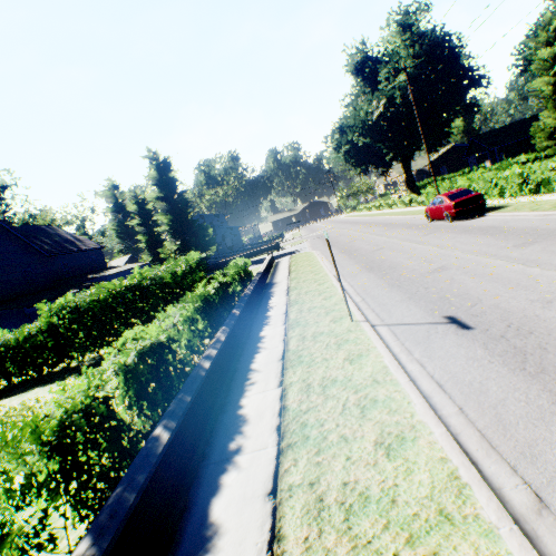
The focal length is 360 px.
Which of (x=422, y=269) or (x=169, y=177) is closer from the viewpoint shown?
(x=422, y=269)

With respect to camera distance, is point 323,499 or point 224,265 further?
point 224,265

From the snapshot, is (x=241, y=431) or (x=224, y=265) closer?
(x=241, y=431)

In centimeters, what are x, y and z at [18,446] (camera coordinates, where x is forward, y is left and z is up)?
(356, 264, -170)

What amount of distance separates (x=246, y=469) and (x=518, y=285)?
23.7 feet

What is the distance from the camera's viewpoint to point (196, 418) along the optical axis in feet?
19.3

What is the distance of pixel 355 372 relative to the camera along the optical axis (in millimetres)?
6427

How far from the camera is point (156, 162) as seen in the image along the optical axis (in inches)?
1614

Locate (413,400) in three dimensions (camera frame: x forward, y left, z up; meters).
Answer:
(5.11, -1.89, -1.70)

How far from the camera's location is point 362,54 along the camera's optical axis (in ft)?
157

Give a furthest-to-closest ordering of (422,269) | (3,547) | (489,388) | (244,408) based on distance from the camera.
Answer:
(422,269) → (244,408) → (489,388) → (3,547)

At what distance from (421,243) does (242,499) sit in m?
15.5

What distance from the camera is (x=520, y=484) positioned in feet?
11.6

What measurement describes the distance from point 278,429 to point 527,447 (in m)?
3.08

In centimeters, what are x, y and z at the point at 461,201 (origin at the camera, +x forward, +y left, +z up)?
(1982, -1003, 425)

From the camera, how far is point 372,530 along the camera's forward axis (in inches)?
132

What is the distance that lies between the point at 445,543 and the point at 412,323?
542cm

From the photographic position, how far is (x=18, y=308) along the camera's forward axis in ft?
72.1

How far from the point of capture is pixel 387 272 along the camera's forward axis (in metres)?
13.7

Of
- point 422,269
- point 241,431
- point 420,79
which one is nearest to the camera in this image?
point 241,431

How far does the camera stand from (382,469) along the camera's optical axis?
4044mm

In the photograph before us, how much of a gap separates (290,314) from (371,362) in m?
5.24

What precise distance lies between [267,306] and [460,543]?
36.3 ft
